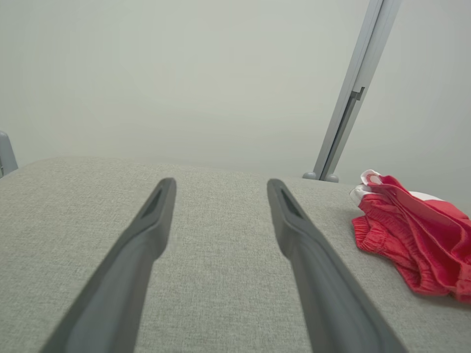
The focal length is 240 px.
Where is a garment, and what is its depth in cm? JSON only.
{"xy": [452, 260], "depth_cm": 20.7}
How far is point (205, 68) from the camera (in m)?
0.618
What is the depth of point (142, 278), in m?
0.069
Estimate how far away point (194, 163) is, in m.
0.752
